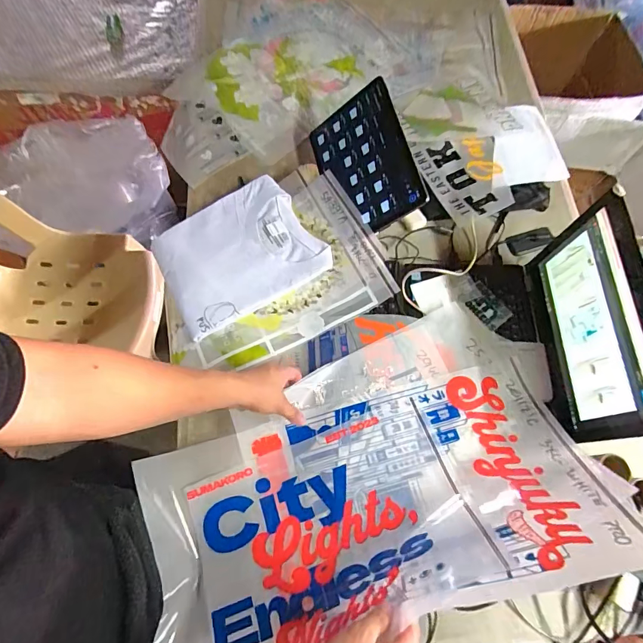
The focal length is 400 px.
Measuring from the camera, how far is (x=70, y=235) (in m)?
1.107

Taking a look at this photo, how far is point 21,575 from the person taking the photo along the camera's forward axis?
0.292 metres

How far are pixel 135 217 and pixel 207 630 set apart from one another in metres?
1.130

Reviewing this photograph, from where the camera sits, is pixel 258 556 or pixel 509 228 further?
pixel 509 228

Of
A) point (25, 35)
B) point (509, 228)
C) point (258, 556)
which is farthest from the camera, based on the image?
point (25, 35)

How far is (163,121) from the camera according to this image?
4.064 feet

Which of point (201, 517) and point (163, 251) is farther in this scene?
point (163, 251)

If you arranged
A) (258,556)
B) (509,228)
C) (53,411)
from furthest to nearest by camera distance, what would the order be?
(509,228) → (258,556) → (53,411)

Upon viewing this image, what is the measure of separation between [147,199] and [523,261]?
1.052m

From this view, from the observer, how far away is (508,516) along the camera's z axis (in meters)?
0.490

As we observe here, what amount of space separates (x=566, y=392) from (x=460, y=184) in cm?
41.2

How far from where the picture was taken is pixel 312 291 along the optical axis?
2.242 ft

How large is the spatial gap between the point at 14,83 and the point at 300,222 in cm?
91.6

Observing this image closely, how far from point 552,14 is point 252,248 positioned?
1605 millimetres

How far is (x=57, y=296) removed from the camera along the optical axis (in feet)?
3.582

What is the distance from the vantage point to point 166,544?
0.551 metres

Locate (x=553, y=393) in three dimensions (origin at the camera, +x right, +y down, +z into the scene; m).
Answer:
(0.367, 0.114, 0.630)

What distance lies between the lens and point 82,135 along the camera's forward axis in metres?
1.132

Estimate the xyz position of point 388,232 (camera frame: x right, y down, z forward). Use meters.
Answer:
(0.126, -0.166, 0.749)

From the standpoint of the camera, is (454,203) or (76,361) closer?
(76,361)

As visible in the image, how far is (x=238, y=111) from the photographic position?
33.30 inches

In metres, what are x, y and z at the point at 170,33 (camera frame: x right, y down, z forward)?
(-0.403, -0.772, 1.068)

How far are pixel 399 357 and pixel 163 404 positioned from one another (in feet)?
1.182
